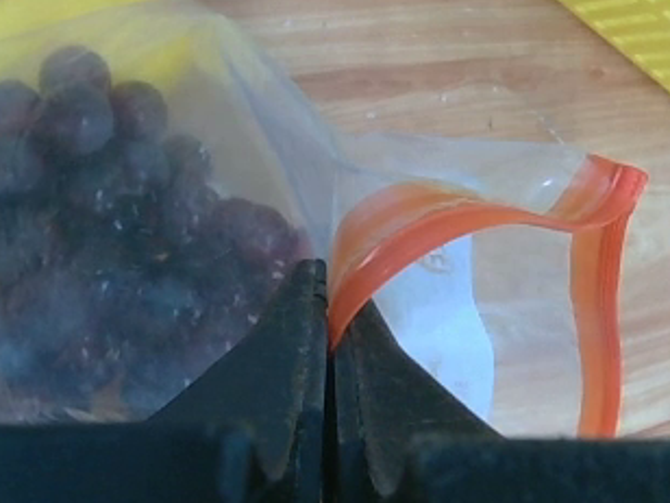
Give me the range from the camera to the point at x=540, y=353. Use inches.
Approximately 17.0 inches.

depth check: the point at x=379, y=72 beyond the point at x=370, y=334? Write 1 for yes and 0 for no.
1

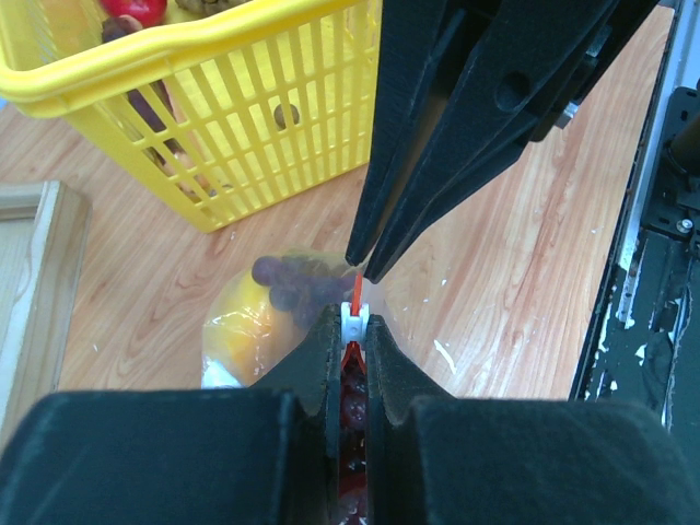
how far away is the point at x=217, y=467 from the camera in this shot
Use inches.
That's 1.2 inches.

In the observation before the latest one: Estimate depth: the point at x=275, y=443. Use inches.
Roughly 3.0 inches from the viewpoint.

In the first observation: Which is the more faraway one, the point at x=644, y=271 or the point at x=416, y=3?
It would be the point at x=644, y=271.

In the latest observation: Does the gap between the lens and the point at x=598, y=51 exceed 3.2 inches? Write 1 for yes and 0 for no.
1

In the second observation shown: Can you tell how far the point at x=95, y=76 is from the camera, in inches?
Its depth is about 8.4 inches.

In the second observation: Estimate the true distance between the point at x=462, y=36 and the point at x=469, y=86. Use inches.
Approximately 0.9 inches.

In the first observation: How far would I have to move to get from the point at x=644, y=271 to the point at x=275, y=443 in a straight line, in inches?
About 16.4 inches apart.

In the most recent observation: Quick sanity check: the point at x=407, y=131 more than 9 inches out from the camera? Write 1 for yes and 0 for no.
0

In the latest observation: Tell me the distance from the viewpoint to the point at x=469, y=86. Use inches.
The camera is 4.3 inches from the point at x=469, y=86.

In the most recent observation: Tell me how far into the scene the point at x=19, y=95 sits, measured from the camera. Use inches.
Estimated at 8.1 inches.

